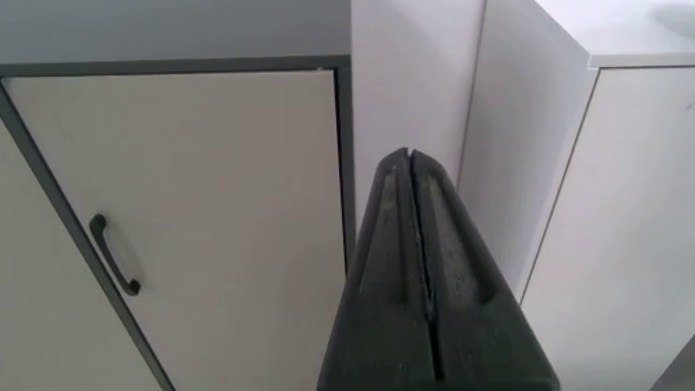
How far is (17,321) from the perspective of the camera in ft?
1.805

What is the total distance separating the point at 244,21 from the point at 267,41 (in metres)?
0.048

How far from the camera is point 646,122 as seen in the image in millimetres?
342

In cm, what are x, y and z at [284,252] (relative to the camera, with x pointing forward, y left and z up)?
(45.0, 6.1, -5.4)

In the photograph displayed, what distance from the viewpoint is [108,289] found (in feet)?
1.634

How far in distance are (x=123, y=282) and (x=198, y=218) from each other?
12.1 centimetres

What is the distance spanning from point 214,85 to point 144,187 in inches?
4.87

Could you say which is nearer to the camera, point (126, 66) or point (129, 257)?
point (126, 66)

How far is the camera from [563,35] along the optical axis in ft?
1.164

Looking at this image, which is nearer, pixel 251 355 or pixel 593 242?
pixel 593 242

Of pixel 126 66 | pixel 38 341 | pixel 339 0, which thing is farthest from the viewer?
pixel 38 341

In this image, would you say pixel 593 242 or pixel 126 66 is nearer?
pixel 126 66

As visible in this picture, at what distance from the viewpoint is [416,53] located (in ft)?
1.993

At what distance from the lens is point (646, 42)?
0.319 metres

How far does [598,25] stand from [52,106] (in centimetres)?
42.2

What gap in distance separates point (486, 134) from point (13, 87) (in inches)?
18.95

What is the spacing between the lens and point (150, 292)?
0.501m

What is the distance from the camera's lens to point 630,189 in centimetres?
38.8

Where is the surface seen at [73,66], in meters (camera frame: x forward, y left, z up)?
(0.332, 0.193, 0.091)

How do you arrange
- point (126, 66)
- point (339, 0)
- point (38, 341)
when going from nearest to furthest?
1. point (126, 66)
2. point (339, 0)
3. point (38, 341)

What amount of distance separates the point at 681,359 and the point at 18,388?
106.2 centimetres

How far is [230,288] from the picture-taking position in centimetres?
49.2

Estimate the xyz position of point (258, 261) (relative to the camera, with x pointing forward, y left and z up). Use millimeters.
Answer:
(461, 87, -65)
